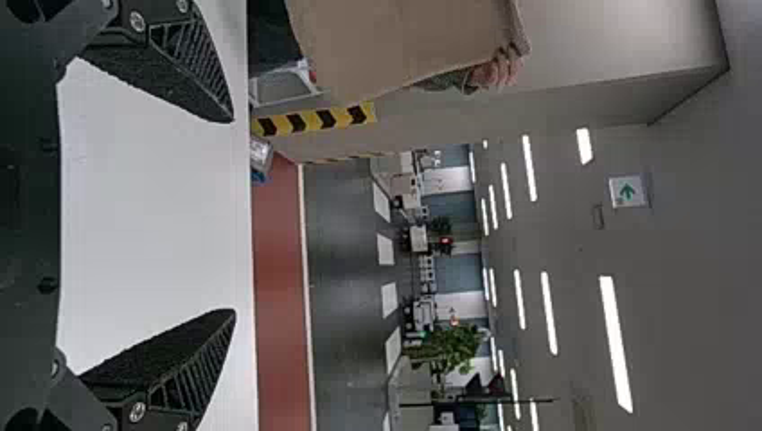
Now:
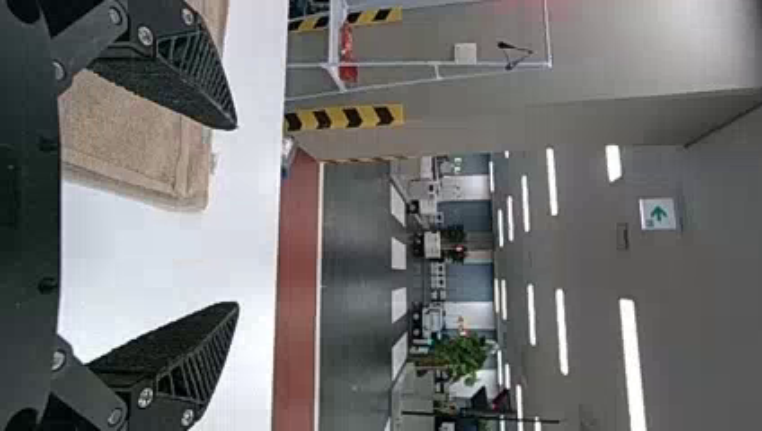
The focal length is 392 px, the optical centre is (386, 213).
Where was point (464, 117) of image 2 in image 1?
[435, 111]
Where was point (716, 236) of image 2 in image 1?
[680, 209]
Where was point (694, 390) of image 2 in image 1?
[671, 356]
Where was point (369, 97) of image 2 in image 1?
[341, 98]
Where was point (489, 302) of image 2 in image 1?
[479, 291]
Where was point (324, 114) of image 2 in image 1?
[298, 117]
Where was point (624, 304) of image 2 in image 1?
[604, 281]
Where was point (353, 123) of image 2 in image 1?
[327, 123]
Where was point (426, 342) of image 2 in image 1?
[419, 334]
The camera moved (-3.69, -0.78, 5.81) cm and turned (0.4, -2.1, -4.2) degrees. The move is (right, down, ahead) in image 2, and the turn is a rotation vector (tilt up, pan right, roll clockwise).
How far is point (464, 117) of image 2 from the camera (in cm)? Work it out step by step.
In image 1: (435, 111)
Lens distortion: small
Without the rotation = (435, 111) rotated by (-0.4, 2.1, 4.2) degrees = (457, 118)
Parallax in x = 457 − 464 = -7 px, too small to triangulate
Depth by eye ≈ 225.8 cm
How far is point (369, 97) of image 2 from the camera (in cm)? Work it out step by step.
In image 1: (341, 98)
Lens distortion: small
Without the rotation = (341, 98) rotated by (-0.4, 2.1, 4.2) degrees = (364, 99)
Parallax in x = 364 − 369 = -5 px, too small to triangulate
Depth by eye ≈ 228.6 cm
